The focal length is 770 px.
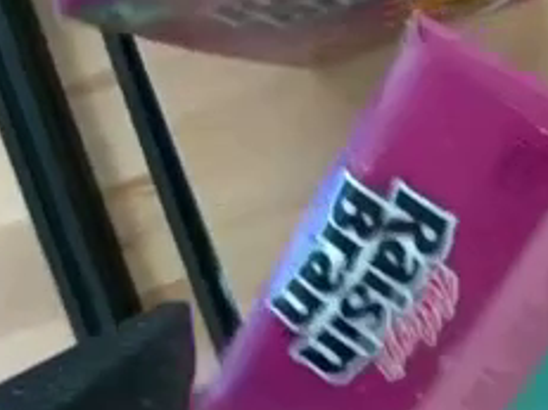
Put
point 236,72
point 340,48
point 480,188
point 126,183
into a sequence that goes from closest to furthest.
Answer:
point 480,188
point 340,48
point 236,72
point 126,183

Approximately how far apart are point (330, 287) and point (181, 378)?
0.077 ft

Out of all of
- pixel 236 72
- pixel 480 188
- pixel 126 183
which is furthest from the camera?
pixel 126 183

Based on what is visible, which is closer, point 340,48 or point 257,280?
point 340,48

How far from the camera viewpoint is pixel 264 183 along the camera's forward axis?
0.25m

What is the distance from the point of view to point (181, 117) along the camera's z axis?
25.4cm

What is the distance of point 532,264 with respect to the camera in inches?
3.88

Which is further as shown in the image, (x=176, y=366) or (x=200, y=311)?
(x=200, y=311)

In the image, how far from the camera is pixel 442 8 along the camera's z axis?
0.605 ft

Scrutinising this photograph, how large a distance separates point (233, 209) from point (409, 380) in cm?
15.2

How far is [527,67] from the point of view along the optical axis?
0.21 metres

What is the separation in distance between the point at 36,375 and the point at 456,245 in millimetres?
53

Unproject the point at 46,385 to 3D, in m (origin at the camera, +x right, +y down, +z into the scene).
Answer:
(-0.023, 0.018, 0.083)

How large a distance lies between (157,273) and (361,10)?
0.595 ft

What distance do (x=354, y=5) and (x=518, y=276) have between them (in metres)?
0.08

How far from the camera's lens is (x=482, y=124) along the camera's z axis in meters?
0.10

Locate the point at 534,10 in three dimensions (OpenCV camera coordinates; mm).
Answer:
(74, -56, 211)

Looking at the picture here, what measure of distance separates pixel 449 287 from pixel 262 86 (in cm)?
15.1

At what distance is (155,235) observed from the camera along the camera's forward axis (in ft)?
1.04

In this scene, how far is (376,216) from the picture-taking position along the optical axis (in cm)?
10.6

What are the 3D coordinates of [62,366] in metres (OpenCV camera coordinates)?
(-0.023, 0.018, 0.088)

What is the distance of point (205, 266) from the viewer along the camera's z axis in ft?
0.95

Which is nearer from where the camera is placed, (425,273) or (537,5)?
(425,273)
